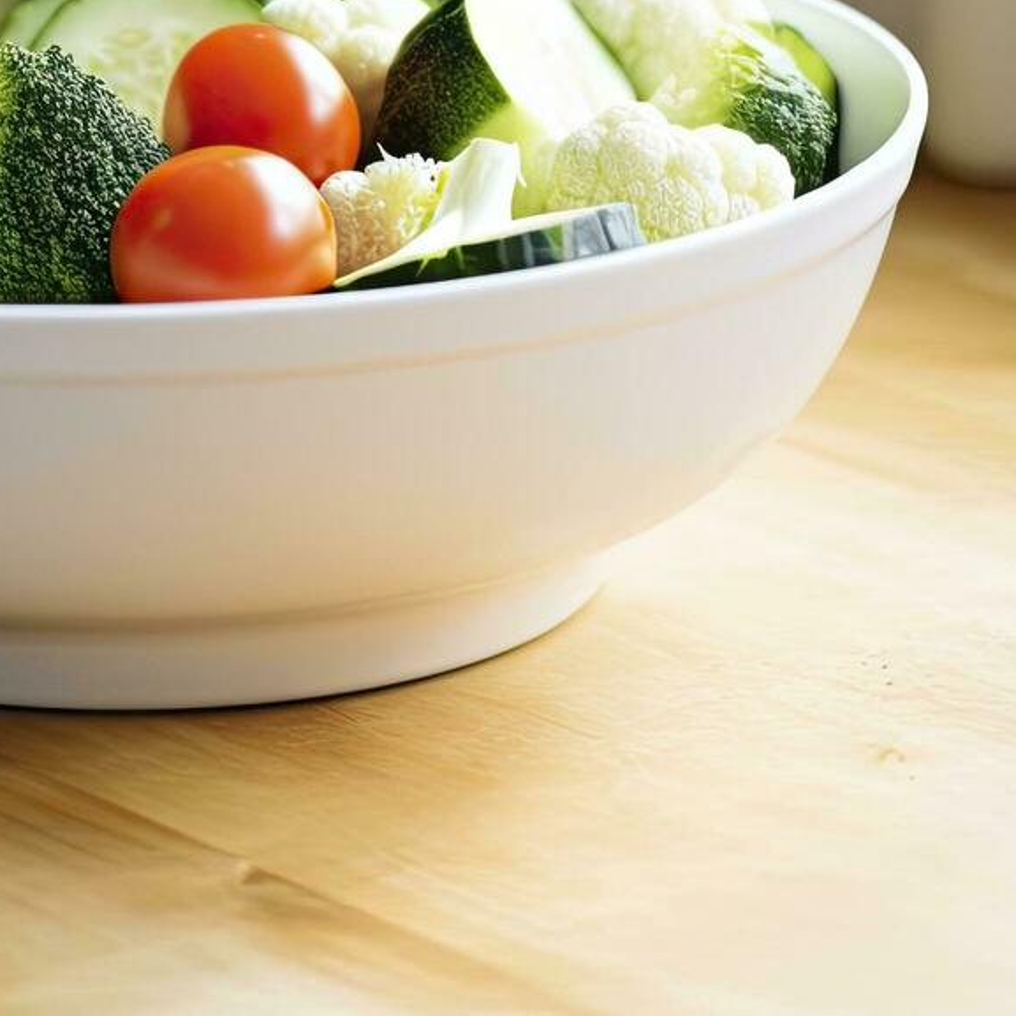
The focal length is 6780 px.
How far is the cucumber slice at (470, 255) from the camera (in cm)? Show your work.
Opposite edges: (338, 280), (640, 224)
Actual size ≈ 5.1 cm
Apparent size = √((640 - 338)² + (280 - 224)²) = 307 px
Distance = focal length · actual size / apparent size = 6780 · 5.1 / 307 = 112.6 cm
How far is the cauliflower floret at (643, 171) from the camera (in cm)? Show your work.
Opposite edges: (558, 142), (792, 204)
Actual size ≈ 4.2 cm
Apparent size = √((792 - 558)² + (204 - 142)²) = 242 px
Distance = focal length · actual size / apparent size = 6780 · 4.2 / 242 = 117.7 cm
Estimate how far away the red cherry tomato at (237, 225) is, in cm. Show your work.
Opposite edges: (111, 232), (335, 232)
Actual size ≈ 3.7 cm
Apparent size = 335 - 111 = 224 px
Distance = focal length · actual size / apparent size = 6780 · 3.7 / 224 = 112.0 cm
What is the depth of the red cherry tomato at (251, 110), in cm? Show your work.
Opposite edges: (161, 123), (360, 123)
Actual size ≈ 3.5 cm
Apparent size = 360 - 161 = 199 px
Distance = focal length · actual size / apparent size = 6780 · 3.5 / 199 = 119.2 cm
